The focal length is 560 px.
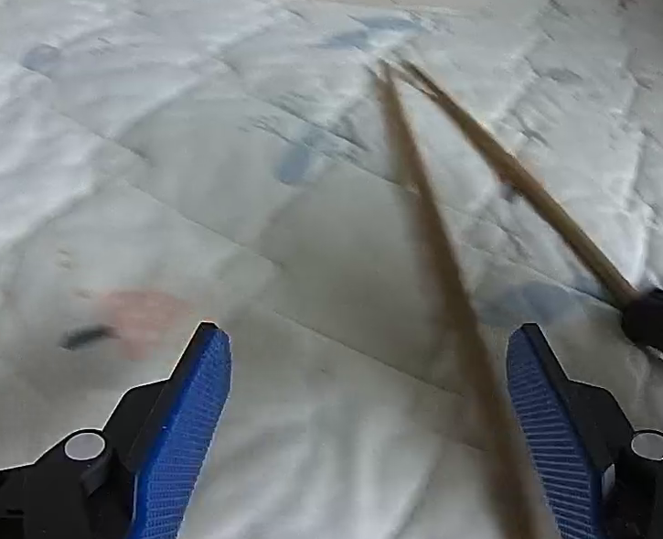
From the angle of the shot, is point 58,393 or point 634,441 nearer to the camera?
point 634,441

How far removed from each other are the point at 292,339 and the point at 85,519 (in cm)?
11.0

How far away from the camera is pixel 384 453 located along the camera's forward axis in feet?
0.502

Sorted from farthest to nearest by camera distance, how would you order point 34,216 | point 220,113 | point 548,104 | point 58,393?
point 548,104, point 220,113, point 34,216, point 58,393

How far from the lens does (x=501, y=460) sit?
6.11 inches

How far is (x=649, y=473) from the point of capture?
0.069 metres

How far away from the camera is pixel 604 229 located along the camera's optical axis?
0.231m

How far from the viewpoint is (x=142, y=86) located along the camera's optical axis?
23.8 cm

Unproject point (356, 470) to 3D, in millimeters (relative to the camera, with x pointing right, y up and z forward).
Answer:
(6, -56, 149)

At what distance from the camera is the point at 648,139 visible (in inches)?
11.62

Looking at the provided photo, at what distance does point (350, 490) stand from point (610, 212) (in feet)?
0.584

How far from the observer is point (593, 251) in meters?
0.216

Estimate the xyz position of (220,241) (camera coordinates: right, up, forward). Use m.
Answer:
(-0.038, 0.009, 0.190)

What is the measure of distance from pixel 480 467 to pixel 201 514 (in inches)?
3.10

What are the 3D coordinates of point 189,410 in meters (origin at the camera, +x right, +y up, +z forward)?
(-0.026, -0.026, 0.098)

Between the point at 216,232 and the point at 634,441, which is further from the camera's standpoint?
the point at 216,232

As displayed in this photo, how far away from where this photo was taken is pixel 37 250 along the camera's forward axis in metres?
0.172

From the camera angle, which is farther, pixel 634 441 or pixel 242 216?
pixel 242 216

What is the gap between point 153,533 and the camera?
7.4 cm

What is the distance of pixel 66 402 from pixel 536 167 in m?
0.220

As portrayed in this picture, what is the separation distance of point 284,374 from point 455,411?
52 millimetres

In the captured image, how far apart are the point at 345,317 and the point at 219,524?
7.7 cm

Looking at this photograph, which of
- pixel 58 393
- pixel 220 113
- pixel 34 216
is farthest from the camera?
pixel 220 113
